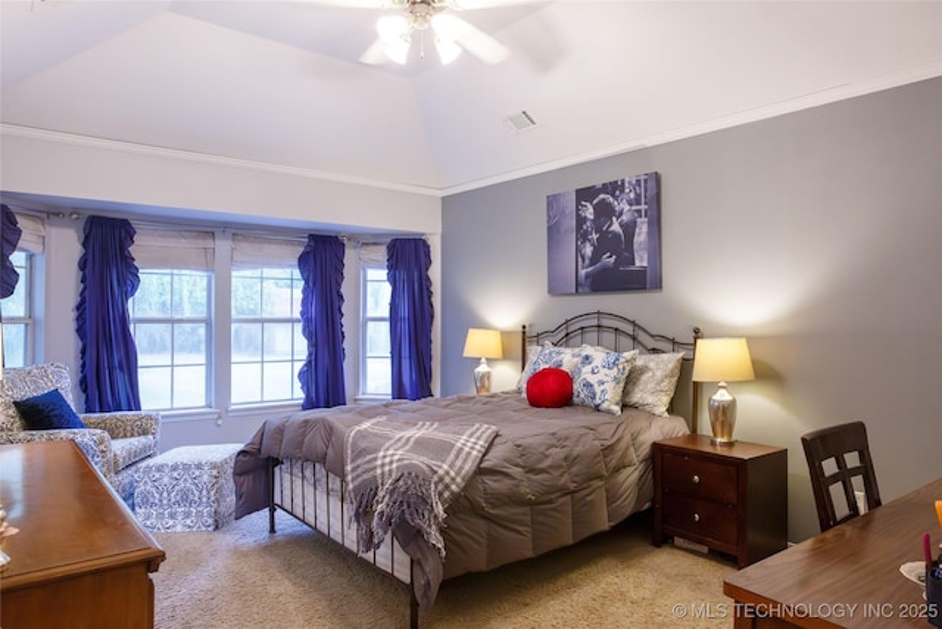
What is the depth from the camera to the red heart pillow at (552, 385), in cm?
371.9
